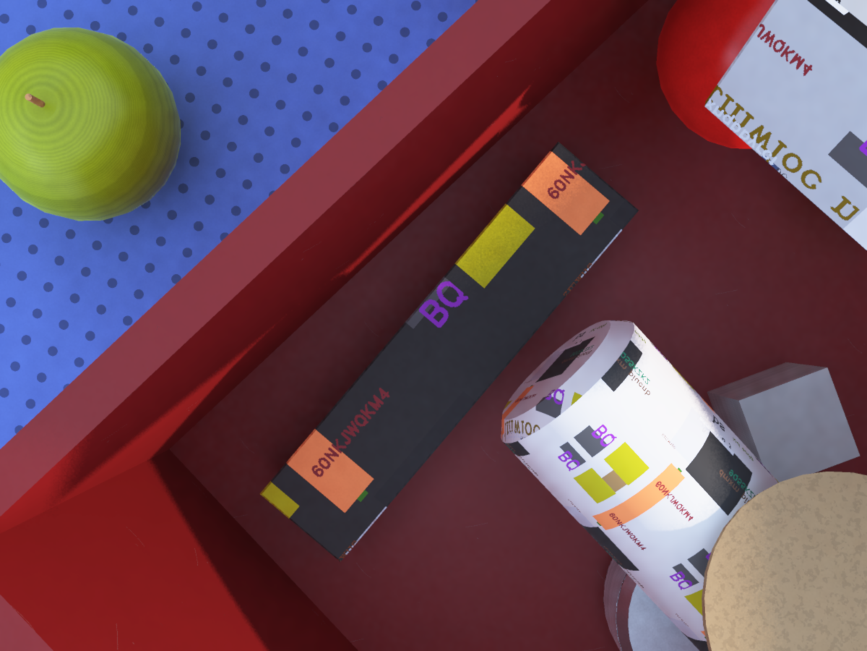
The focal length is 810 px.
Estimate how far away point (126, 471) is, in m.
0.325
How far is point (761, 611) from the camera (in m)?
0.262
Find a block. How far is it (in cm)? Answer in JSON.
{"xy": [787, 419], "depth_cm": 33.9}
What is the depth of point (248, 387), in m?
0.379
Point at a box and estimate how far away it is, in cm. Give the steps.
Position in the image: (449, 351)
Opposite edges: (300, 527), (598, 176)
Apparent size = √((598 − 300)² + (527 − 176)²) = 460 px
Real size ≈ 19.3 cm
Distance from the camera = focal length × real size ÷ apparent size = 810 × 19.3 ÷ 460 = 34.0 cm
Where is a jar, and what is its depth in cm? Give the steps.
Position in the image: (634, 461)
Opposite edges: (592, 537), (719, 417)
Apparent size = √((719 − 592)² + (537 − 417)²) = 175 px
Real size ≈ 6.3 cm
Distance from the camera = focal length × real size ÷ apparent size = 810 × 6.3 ÷ 175 = 29.2 cm
